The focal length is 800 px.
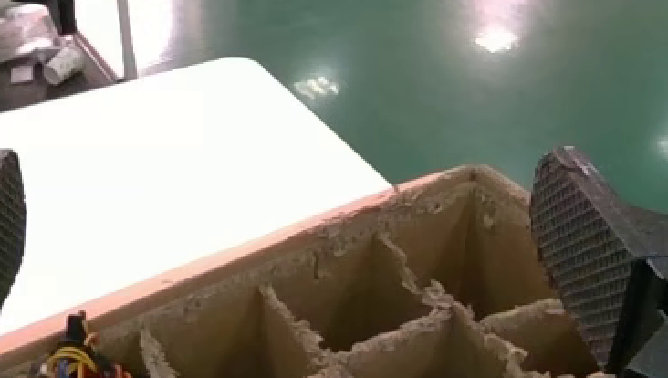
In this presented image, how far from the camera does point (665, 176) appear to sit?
2330mm

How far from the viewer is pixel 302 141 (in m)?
1.092

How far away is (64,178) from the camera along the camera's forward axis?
1.008 metres

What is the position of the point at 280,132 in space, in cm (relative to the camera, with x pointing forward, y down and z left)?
(110.8, -8.0, 7.8)

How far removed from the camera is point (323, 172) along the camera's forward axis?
103.6cm

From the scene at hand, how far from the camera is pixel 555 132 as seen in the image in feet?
8.159

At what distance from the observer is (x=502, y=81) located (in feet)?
8.869

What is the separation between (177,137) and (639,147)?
1738mm

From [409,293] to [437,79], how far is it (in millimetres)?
2239

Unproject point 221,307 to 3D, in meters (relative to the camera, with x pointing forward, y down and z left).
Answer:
(0.501, 0.074, 0.071)

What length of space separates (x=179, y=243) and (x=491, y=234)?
43.2cm

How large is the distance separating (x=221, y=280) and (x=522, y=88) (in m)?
2.313

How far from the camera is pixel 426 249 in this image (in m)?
0.598

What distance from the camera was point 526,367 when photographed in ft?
1.637

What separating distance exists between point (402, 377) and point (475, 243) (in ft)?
0.464

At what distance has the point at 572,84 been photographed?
269.8 centimetres

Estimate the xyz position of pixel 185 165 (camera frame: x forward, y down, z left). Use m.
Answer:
(1.037, -0.032, 0.198)
